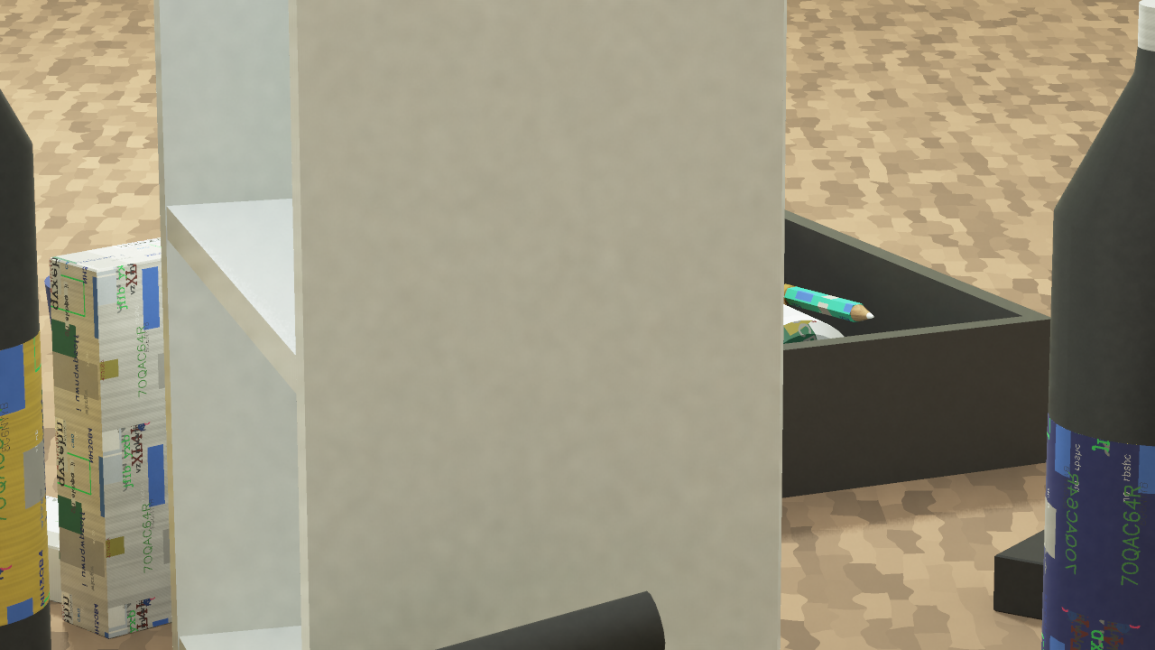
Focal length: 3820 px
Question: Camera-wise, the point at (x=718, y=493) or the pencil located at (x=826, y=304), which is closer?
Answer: the point at (x=718, y=493)

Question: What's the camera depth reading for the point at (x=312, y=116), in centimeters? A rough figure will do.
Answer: 130 centimeters

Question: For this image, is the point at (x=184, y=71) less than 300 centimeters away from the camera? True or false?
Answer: true

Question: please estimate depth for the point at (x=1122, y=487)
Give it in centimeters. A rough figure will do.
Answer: 140 centimeters

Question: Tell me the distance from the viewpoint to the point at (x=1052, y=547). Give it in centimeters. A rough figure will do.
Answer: 144 centimeters

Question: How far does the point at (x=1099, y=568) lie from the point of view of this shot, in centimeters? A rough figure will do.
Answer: 141 centimeters

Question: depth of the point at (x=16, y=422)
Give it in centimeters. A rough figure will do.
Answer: 155 centimeters

